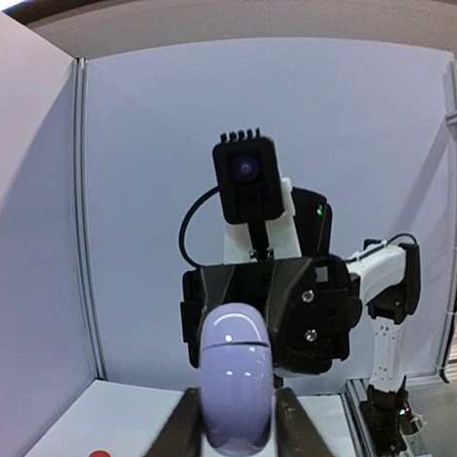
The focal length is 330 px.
the case at (235, 382) distance from viewpoint ... 3 inches.
